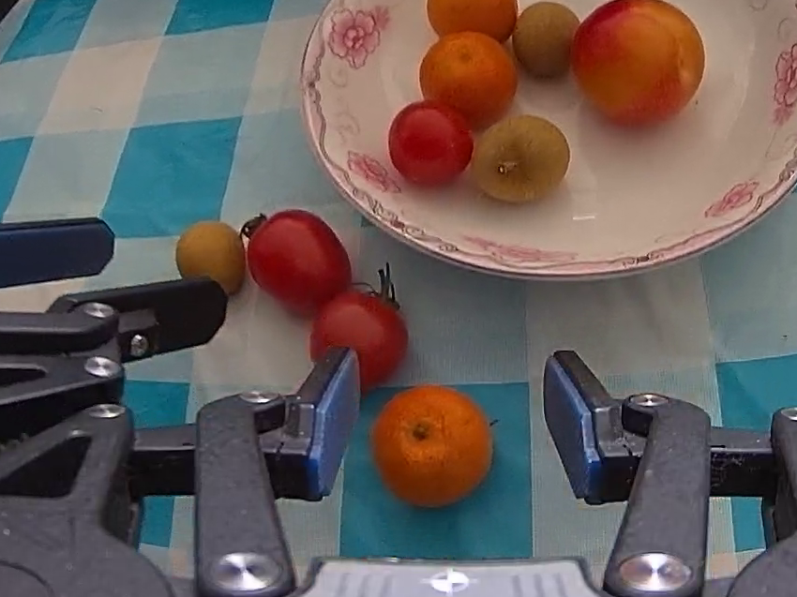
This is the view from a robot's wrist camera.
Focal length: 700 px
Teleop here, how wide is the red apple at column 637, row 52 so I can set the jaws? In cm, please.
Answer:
4.2 centimetres.
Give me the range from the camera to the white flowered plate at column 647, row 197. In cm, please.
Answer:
21.7 centimetres.
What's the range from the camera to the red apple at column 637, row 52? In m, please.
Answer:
0.206 metres.
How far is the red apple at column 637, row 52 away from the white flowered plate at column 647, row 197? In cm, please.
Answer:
4.6 centimetres.
